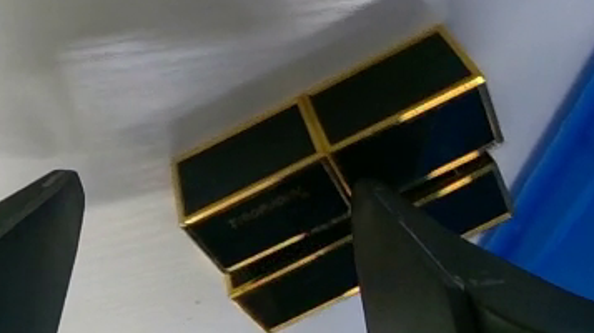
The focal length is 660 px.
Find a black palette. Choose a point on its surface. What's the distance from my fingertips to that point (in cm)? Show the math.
Where the fingertips would meet: at (211, 189), depth ≈ 14.9 cm
Black palette: at (330, 178), depth ≈ 14.7 cm
Ahead = object depth - fingertip depth = 14.7 - 14.9 = -0.2 cm
Right of the fingertips ≈ 2.7 cm
Down from the fingertips ≈ -0.3 cm
Straight-line distance = sqrt(ahead^2 + right^2 + down^2) = sqrt((-0.2)^2 + 2.7^2 + (-0.3)^2) = 2.7 cm
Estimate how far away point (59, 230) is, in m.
0.133
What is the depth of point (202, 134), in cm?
15.9
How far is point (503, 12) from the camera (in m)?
0.152
